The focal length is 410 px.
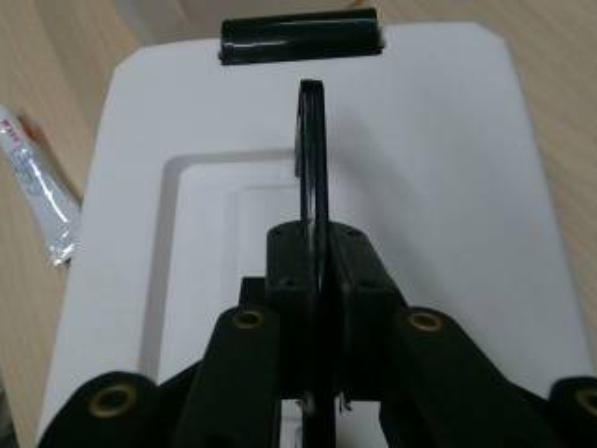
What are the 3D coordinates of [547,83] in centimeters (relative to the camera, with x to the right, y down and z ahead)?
(15.0, -8.5, 25.4)

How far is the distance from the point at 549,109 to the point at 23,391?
354 mm

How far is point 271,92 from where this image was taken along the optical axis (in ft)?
0.54

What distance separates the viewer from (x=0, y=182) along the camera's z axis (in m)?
0.28

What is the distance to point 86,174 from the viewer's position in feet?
0.88

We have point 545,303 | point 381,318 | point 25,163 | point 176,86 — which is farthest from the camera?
point 25,163

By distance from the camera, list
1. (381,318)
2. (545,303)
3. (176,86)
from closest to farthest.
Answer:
(381,318)
(545,303)
(176,86)

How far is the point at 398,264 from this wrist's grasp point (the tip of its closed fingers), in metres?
0.03

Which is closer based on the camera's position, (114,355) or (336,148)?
(114,355)

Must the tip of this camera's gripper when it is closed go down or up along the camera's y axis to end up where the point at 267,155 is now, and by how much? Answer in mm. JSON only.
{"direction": "up", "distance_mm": 32}

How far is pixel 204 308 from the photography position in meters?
0.13

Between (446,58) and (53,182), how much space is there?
239 mm

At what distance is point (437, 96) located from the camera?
151 mm

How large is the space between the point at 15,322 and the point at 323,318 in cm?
24.6

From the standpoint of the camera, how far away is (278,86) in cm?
16.6

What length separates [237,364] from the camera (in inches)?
2.29

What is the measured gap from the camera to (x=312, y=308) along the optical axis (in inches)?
2.95

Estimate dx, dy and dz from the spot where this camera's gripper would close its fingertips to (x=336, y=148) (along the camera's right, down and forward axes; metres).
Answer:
(0.012, -0.034, 0.034)

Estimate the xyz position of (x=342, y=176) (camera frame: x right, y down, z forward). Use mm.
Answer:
(15, -16, 140)

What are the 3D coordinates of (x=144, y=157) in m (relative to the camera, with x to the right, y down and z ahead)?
(-0.061, -0.026, 0.158)

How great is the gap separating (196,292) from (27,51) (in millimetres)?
307

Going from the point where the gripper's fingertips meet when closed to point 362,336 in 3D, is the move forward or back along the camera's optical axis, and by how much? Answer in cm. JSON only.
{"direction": "back", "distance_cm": 4.0}

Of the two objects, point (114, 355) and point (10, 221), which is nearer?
point (114, 355)

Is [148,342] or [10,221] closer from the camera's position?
[148,342]

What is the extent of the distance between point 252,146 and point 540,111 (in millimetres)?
191

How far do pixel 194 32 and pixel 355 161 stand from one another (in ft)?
0.47

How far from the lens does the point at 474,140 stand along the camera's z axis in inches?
5.41
